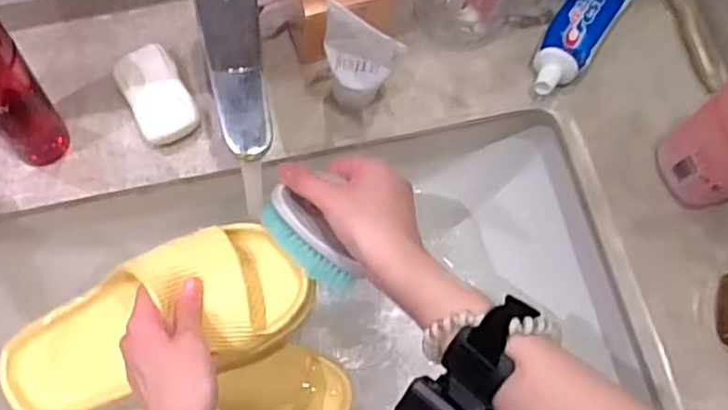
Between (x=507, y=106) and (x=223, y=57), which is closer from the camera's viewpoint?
(x=223, y=57)

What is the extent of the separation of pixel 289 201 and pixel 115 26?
0.774 feet

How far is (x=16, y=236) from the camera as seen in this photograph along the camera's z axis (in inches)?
22.97

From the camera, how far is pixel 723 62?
0.63m

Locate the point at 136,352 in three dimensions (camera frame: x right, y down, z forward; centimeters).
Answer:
(-15.4, 10.0, 43.2)

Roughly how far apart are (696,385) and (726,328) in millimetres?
47

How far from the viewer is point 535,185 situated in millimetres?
651

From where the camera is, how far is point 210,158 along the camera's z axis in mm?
538

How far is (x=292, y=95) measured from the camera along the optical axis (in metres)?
0.57

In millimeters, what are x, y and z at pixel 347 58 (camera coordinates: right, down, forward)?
(-16, -112, 532)

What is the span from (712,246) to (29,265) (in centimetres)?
57.8

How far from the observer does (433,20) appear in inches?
23.55

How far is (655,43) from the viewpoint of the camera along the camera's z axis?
629 mm

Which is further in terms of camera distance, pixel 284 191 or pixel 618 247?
pixel 618 247

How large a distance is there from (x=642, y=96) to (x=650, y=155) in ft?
0.19

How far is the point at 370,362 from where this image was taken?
659 millimetres

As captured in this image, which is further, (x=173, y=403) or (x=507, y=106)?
(x=507, y=106)

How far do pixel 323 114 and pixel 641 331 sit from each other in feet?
0.97

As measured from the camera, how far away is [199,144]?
53.9 cm

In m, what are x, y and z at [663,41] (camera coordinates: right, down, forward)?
(0.248, -0.136, 0.630)

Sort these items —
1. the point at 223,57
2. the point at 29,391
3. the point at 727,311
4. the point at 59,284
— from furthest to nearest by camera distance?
the point at 59,284, the point at 727,311, the point at 29,391, the point at 223,57

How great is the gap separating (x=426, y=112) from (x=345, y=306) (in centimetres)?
21.0

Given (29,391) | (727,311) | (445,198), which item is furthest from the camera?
(445,198)
